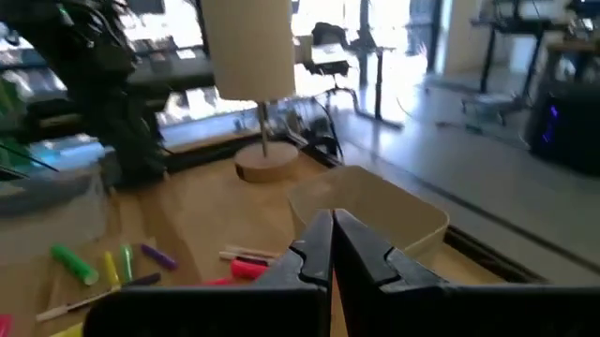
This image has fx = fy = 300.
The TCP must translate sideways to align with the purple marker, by 23.6 centimeters left.
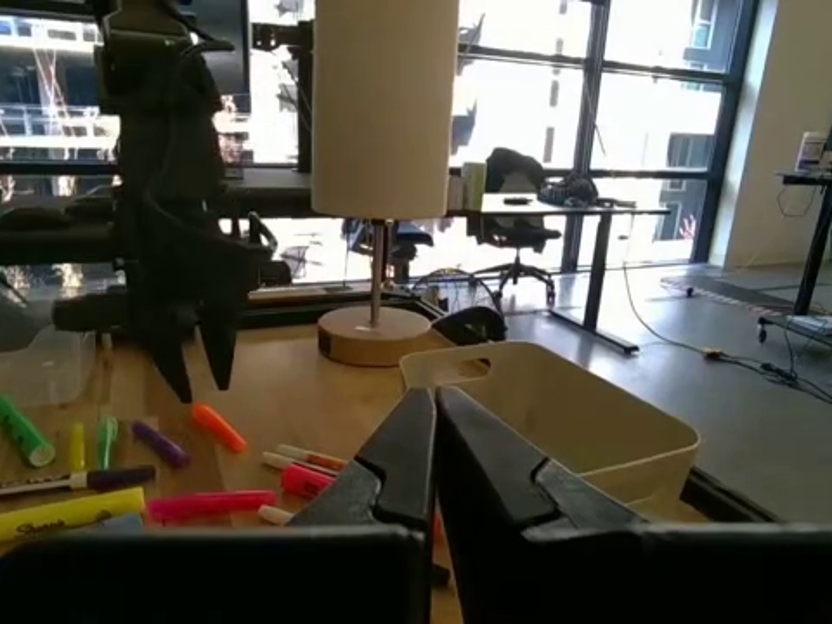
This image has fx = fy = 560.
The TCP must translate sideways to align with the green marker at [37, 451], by 28.1 centimeters left.
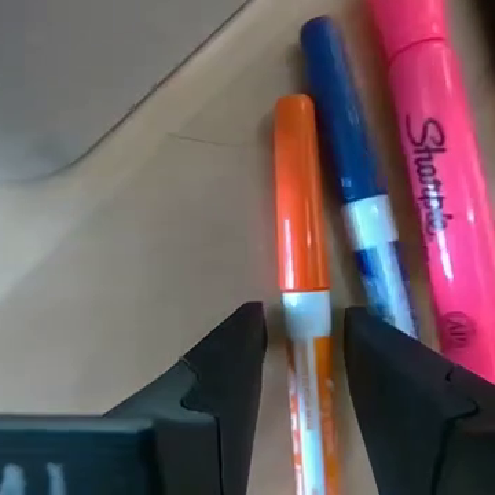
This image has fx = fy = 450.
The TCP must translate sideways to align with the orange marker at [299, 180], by 0.4 centimeters left.
